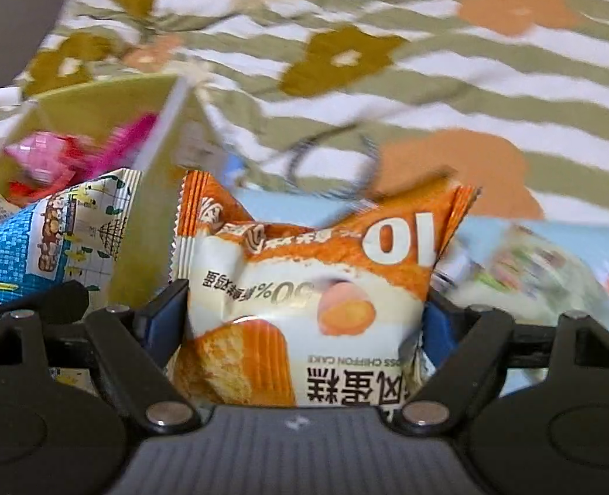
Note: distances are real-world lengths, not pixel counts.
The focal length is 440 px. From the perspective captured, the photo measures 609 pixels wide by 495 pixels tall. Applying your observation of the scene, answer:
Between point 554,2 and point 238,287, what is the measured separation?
954 millimetres

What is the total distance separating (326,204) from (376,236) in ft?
0.961

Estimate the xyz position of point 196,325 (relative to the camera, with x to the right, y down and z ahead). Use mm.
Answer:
(-30, 23, 120)

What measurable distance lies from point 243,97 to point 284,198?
451 millimetres

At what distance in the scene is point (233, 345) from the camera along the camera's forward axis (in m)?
0.114

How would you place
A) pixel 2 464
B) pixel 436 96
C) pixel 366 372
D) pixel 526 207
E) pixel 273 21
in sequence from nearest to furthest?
pixel 2 464
pixel 366 372
pixel 526 207
pixel 436 96
pixel 273 21

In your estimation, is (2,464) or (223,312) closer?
(2,464)

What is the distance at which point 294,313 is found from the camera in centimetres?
11.2

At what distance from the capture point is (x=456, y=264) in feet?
0.973

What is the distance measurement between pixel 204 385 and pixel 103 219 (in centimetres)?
11.0

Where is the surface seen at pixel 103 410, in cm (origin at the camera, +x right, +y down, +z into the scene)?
(-3.0, 2.6, 5.8)

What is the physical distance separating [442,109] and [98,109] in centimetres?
52.5

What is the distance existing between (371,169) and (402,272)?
0.550 metres

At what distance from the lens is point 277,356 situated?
110 millimetres

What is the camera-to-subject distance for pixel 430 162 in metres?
0.623

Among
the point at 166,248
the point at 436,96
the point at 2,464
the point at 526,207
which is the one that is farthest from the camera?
the point at 436,96

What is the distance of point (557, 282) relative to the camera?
0.243 metres

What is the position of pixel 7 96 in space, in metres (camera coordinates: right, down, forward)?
(-0.803, -0.377, 0.925)

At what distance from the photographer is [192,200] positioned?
13.8cm

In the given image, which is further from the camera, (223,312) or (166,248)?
(166,248)

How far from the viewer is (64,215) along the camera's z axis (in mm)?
168

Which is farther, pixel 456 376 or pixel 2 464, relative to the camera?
pixel 456 376

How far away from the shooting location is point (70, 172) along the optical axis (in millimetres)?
396
